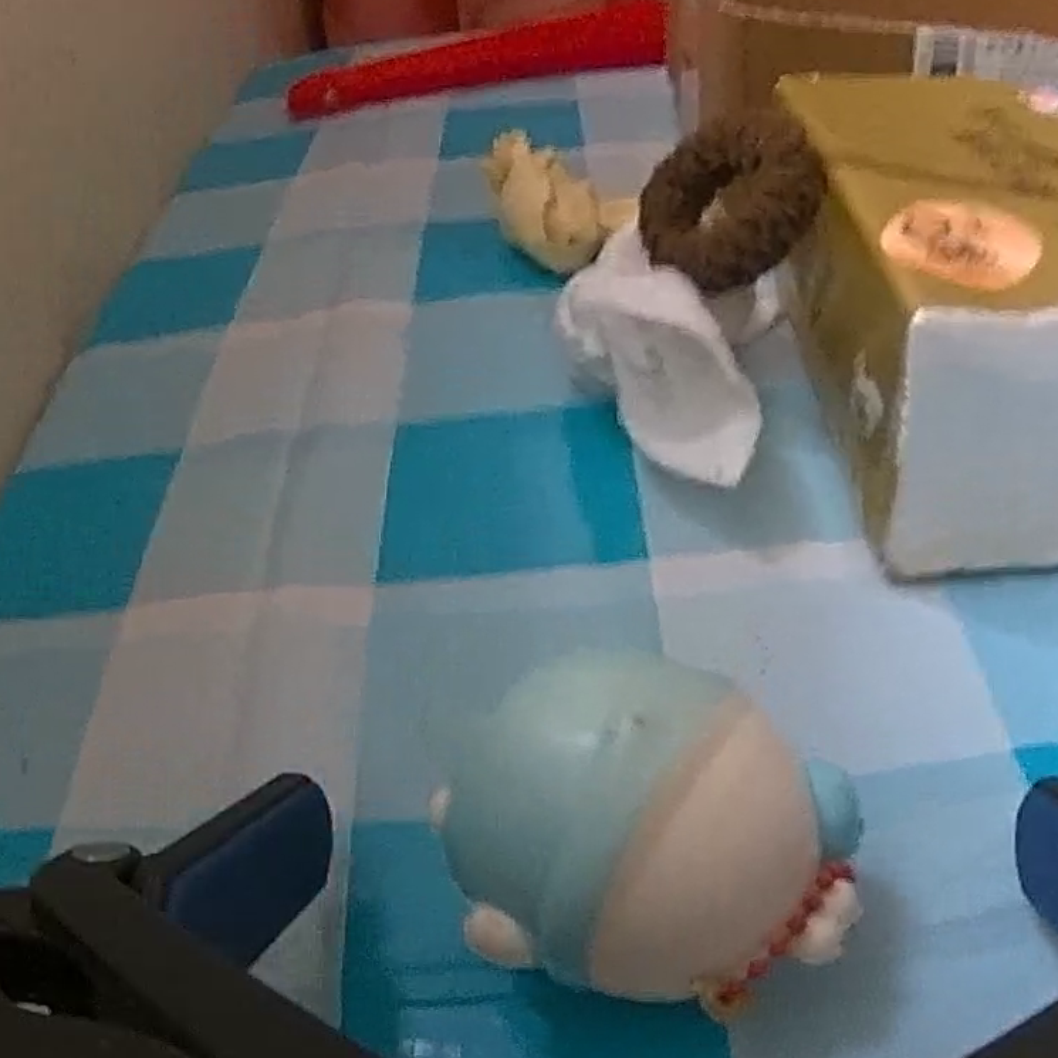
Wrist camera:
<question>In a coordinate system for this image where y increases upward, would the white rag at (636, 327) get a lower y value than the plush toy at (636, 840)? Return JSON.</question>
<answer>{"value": "no"}</answer>
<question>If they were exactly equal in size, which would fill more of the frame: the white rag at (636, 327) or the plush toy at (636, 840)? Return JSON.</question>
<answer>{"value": "the plush toy"}</answer>
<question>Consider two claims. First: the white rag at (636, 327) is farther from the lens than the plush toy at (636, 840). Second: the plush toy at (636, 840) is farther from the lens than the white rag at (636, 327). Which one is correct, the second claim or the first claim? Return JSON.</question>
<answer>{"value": "the first claim"}</answer>
